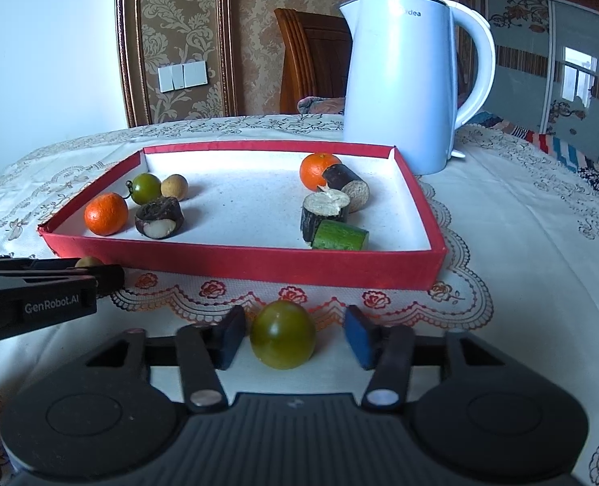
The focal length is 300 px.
What's the distance to the green tomato located at x=283, y=334 from the camera position? Round it.
=> About 12 cm.
Estimate depth: point x=298, y=45. Round it.
=> About 104 cm.
Which has the larger distance to the camera, point x=263, y=179 or point x=523, y=137?
=> Point x=523, y=137.
Distance of point x=430, y=130 from the lens? Round it.
=> About 33 cm.
If I'm looking through this camera, how far away is point x=288, y=71? Round it.
=> About 110 cm.
How far into the scene is point x=338, y=342, counting from the camera? Round it.
=> About 16 cm.
How far does the camera sit from point x=279, y=357? Round it.
=> About 12 cm.
